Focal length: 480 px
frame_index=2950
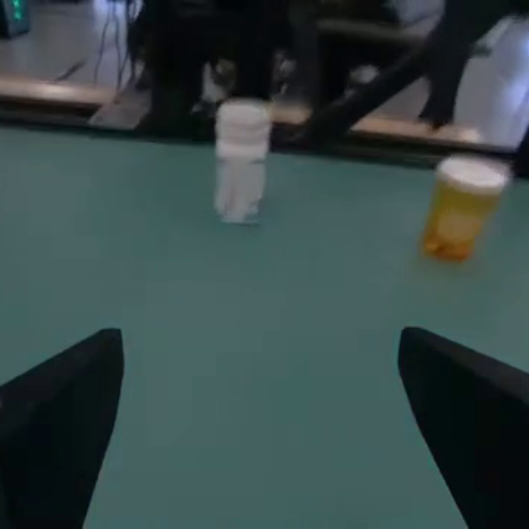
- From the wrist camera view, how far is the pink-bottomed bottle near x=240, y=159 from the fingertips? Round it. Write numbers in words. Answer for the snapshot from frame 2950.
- Twenty-five centimetres
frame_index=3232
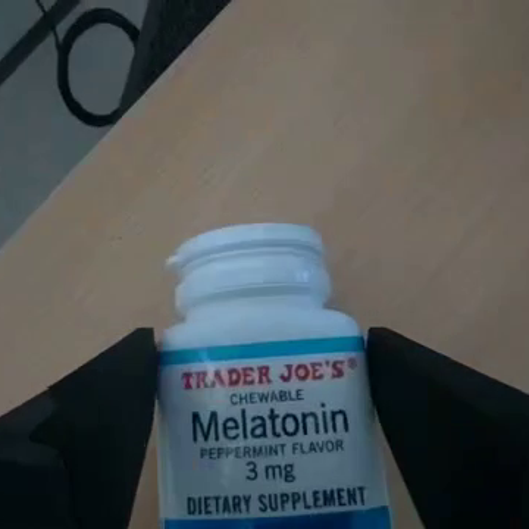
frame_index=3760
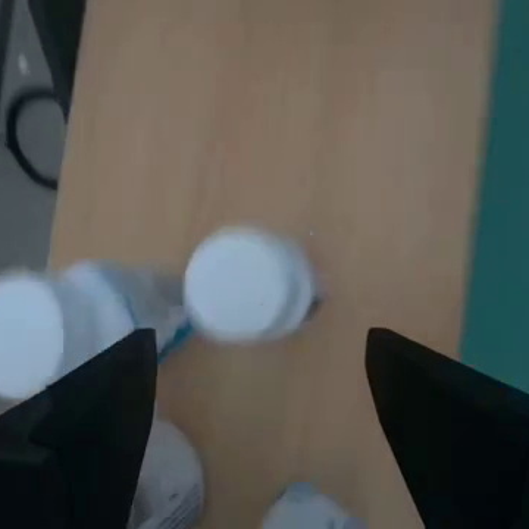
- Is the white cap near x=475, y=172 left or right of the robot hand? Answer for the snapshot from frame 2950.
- Right
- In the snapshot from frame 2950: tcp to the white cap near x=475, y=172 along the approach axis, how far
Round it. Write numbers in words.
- Twenty-three centimetres
